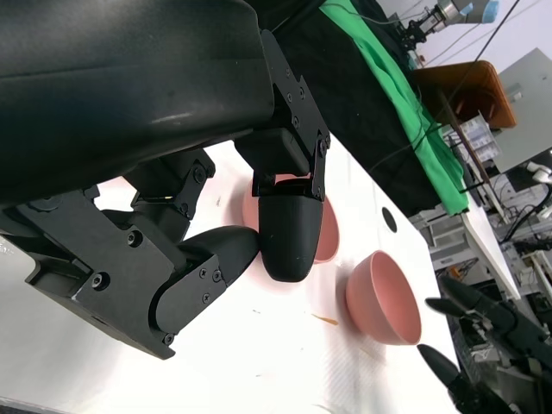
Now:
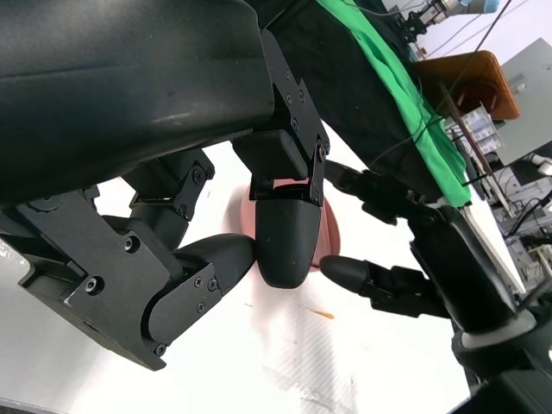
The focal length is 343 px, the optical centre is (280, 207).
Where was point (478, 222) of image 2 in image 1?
[474, 228]
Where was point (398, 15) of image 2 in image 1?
[397, 23]
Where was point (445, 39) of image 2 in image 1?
[444, 47]
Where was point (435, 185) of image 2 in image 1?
[434, 191]
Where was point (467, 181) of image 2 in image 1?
[465, 188]
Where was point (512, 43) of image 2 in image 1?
[509, 53]
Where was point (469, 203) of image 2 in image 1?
[466, 209]
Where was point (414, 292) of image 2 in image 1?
moved
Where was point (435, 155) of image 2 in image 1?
[433, 162]
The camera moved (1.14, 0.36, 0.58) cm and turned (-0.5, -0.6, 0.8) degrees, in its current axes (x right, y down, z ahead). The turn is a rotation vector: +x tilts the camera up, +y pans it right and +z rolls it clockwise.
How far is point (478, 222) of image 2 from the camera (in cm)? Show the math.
Match in image 1: (474, 228)
Lens distortion: small
With the camera's turn undone = (474, 228) rotated by (0.5, 0.6, -0.8) degrees = (479, 222)
Disparity in x = 479 - 478 = 1 px, too small to triangulate
Depth ≈ 128.3 cm
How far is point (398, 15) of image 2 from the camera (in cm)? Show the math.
Match in image 1: (397, 23)
Lens distortion: small
With the camera's turn undone = (397, 23) rotated by (0.5, 0.6, -0.8) degrees = (399, 17)
Disparity in y = 17 - 15 = 2 px, too small to triangulate
Depth ≈ 140.5 cm
